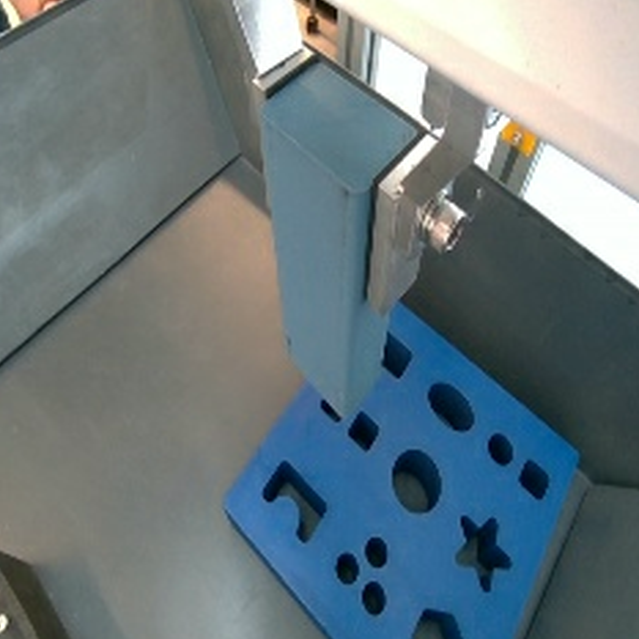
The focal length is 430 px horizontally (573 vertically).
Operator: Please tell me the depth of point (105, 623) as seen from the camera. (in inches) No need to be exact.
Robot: 14 inches from the camera.
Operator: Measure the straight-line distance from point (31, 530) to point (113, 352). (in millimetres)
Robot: Close to 151 millimetres.
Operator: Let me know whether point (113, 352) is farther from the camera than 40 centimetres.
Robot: yes
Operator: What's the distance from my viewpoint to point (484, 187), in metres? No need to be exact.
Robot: Roughly 0.40 metres from the viewpoint.
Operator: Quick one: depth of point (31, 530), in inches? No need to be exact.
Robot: Close to 15 inches.
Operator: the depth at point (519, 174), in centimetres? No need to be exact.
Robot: 43 centimetres from the camera.
